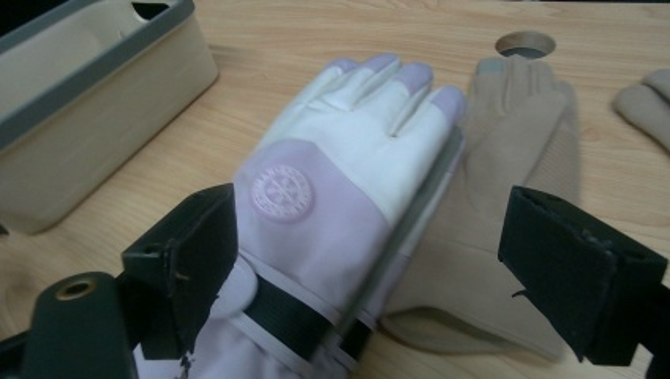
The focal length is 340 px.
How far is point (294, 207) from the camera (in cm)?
15.2
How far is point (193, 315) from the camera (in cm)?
7.2
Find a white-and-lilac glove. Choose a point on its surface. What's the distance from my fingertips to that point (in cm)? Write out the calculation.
Where the fingertips would meet: at (361, 209), depth ≈ 11.2 cm
White-and-lilac glove: at (329, 177), depth ≈ 15.9 cm
Ahead = object depth − fingertip depth = 15.9 − 11.2 = 4.7 cm
Right of the fingertips ≈ -1.1 cm
Down from the fingertips ≈ -1.2 cm
Straight-line distance = √(ahead² + right² + down²) = √(4.7² + (-1.1)² + (-1.2)²) = 5.0 cm
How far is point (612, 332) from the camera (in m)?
0.065
